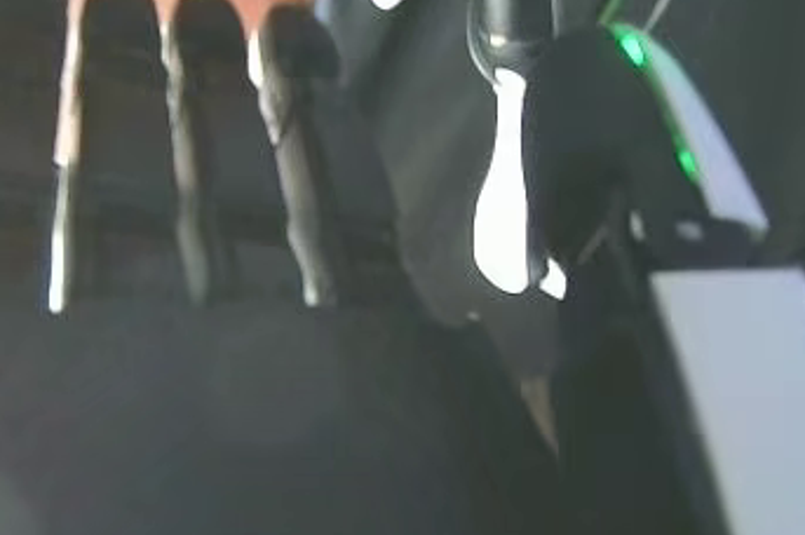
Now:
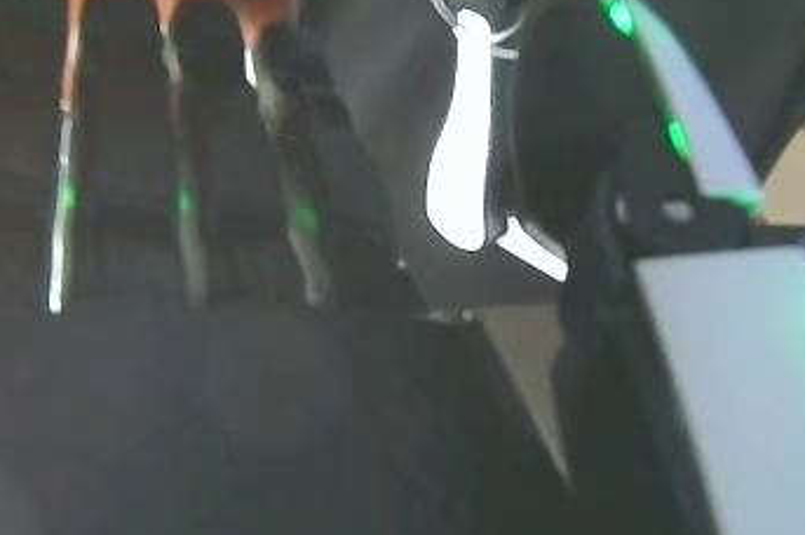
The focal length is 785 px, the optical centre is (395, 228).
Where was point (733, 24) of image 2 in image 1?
[783, 99]
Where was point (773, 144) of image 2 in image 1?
out of view
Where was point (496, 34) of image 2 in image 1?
[526, 86]
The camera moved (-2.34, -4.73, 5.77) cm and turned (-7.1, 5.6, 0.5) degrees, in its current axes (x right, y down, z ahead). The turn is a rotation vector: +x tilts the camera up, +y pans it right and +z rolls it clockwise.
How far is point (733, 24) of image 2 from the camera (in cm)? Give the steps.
Match in image 1: (783, 99)
Lens distortion: small
With the camera's turn undone = (783, 99) rotated by (7.1, -5.6, -0.5) degrees = (699, 1)
Shift in x = 699 - 733 = -34 px
Pixels from centre = 699 - 395 = 304 px
Depth = (focal length * move right - pixels from centre * move ahead) / shift = (785 * (-2.34) - 304 * 5.77) / (-34) = (-1836.9 - 1754.08) / (-34) = -3590.98 / (-34) = 105.6 cm
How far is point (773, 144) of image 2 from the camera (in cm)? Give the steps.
Match in image 1: out of view, so can't triangulate
Depth: about 124.2 cm
